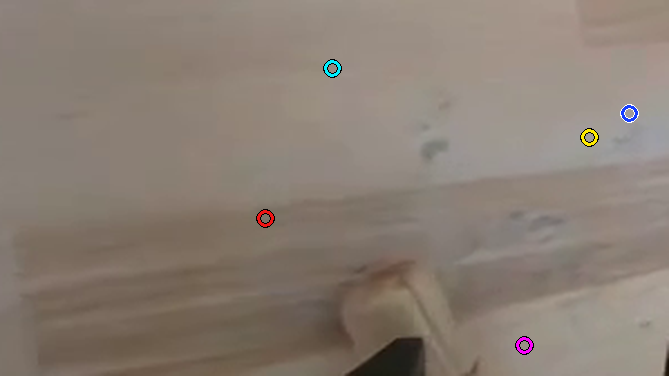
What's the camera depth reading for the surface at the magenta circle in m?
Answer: 0.132
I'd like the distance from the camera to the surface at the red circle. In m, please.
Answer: 0.121
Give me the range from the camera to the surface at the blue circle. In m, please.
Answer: 0.141
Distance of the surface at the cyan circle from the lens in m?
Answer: 0.125
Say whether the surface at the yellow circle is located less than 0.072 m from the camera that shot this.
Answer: No
